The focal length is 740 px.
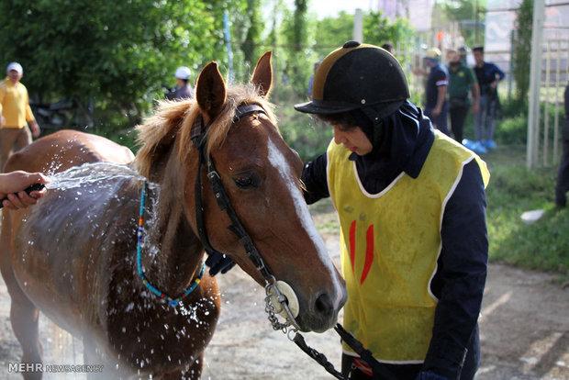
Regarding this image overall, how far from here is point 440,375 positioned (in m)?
2.23

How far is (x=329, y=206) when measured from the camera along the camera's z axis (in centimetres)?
991

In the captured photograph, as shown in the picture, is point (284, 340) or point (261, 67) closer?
point (261, 67)

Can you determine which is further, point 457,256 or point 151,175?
point 151,175

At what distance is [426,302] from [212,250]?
83 centimetres

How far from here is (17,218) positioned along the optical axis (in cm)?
423

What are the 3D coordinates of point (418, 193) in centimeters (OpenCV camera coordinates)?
(44, 1, 242)

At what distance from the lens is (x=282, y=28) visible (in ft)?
72.4

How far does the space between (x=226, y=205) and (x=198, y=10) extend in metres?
10.2

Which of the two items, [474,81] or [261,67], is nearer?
[261,67]

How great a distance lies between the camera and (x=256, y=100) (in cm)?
277

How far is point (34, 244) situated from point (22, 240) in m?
0.23

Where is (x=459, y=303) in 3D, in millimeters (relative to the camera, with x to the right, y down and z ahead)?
(536, 347, 2268)

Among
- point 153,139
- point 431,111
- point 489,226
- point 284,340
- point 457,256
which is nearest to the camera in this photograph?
point 457,256

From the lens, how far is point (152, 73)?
487 inches

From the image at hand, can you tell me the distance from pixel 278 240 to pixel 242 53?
12.4m

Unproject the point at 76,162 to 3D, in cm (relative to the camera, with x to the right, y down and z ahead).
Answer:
(-117, -15, 415)

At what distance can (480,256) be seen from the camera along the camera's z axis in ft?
7.52

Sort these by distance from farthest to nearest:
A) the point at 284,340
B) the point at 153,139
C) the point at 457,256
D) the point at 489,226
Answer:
the point at 489,226
the point at 284,340
the point at 153,139
the point at 457,256

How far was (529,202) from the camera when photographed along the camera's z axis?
908 centimetres

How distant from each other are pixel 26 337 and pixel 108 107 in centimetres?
902

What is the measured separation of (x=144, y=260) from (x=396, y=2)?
20.7 m

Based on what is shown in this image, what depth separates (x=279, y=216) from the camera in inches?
95.6
